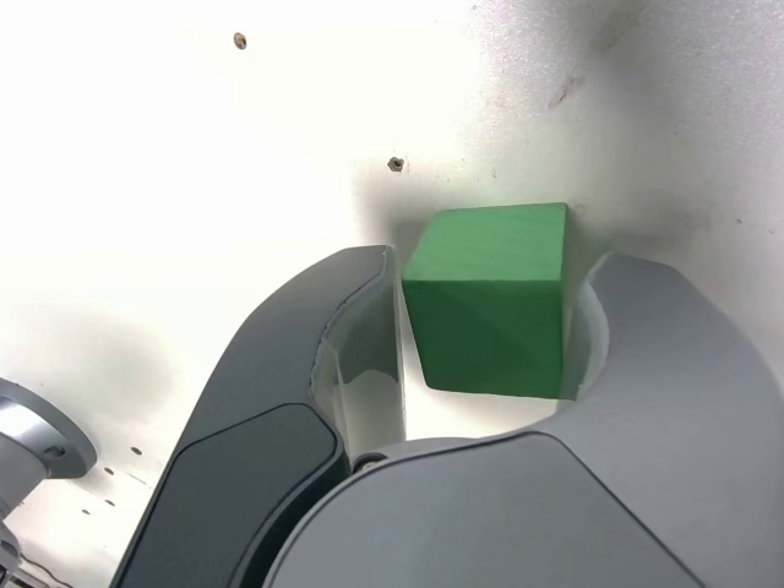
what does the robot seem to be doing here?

it looks like the gripper is picking up or putting down a green block.

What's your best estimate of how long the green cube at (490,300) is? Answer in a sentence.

It's 0.055 metres long.

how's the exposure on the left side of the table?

very bright, washed out

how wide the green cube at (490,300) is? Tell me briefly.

0.038 metres or so.

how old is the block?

can't tell from the photo

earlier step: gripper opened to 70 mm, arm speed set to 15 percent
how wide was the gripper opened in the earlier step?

it was opened to 70 mm.

